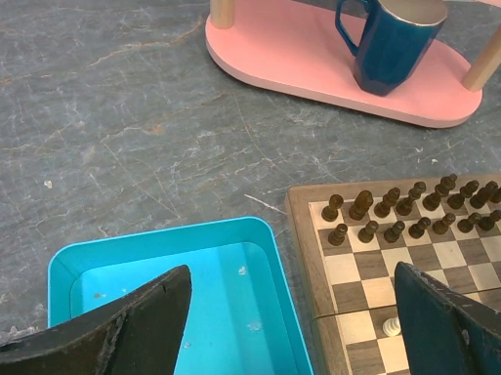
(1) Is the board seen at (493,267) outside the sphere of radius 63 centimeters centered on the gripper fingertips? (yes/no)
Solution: No
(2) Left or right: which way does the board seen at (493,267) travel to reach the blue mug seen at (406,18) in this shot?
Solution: Left
